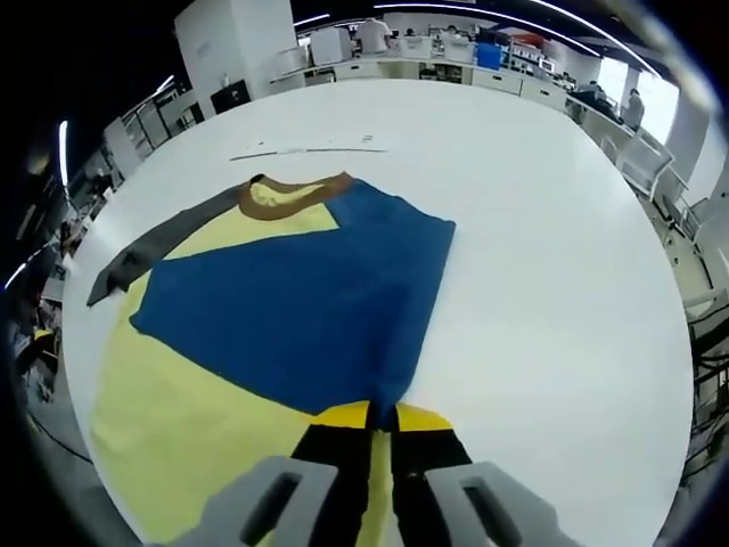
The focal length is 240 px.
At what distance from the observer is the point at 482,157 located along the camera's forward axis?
0.238m

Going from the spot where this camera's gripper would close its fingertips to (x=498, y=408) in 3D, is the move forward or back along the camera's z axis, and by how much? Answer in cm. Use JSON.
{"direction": "back", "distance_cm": 2.1}

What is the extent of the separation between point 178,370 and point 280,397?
10.0 cm

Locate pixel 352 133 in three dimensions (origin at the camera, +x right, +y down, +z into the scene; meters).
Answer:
(-0.033, -0.229, 0.296)

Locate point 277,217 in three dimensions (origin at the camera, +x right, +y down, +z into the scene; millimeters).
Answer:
(-88, -66, 195)

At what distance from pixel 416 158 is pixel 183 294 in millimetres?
272

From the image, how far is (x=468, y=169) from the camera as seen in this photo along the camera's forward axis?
0.735ft

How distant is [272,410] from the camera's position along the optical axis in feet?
0.377

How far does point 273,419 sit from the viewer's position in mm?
113

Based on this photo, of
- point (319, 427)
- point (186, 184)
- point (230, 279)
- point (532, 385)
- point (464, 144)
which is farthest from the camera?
point (186, 184)

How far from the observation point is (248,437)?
0.108 m

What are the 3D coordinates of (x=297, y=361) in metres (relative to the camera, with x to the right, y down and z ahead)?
(-0.044, 0.040, 0.126)

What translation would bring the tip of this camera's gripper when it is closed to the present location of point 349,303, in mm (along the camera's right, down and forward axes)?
(-26, -48, 10)

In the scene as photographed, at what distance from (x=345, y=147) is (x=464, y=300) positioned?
0.817 ft

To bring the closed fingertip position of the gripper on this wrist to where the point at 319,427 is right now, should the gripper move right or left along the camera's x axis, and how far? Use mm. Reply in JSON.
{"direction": "left", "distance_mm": 33}

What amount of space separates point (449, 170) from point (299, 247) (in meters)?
0.176

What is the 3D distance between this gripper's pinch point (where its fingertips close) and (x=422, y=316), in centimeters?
4.4

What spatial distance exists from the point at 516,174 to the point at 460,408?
0.251 meters

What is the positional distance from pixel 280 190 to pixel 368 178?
92mm

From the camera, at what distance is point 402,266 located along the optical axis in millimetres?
146

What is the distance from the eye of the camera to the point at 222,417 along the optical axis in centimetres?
11.4

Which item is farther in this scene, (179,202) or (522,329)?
(179,202)

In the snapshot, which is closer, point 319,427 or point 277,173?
point 319,427

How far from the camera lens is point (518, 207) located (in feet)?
0.617

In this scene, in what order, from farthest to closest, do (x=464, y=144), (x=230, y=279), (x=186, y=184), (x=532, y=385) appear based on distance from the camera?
1. (x=186, y=184)
2. (x=464, y=144)
3. (x=230, y=279)
4. (x=532, y=385)

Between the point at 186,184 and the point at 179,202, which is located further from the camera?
the point at 186,184

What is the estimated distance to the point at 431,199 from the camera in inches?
7.89
